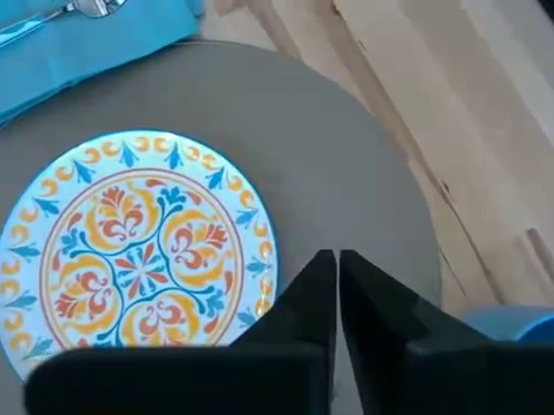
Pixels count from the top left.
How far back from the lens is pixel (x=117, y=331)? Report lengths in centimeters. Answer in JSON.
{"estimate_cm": 26.9}
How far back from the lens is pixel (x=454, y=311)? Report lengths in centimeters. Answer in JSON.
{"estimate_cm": 25.4}
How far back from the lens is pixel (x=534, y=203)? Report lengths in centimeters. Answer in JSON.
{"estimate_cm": 25.7}
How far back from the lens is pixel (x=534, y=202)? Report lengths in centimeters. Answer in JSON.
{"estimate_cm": 25.8}
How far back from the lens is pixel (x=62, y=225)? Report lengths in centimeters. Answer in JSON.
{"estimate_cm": 28.4}
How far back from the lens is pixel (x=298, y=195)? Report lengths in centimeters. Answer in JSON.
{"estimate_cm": 27.7}
